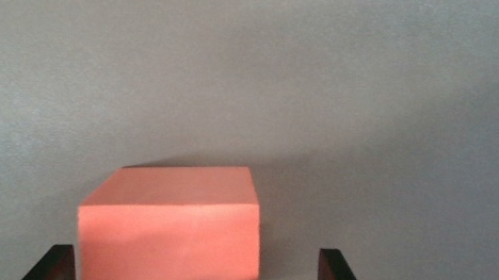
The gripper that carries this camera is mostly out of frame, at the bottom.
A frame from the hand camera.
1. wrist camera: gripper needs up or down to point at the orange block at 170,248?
Up.
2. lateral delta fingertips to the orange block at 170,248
8 mm left.
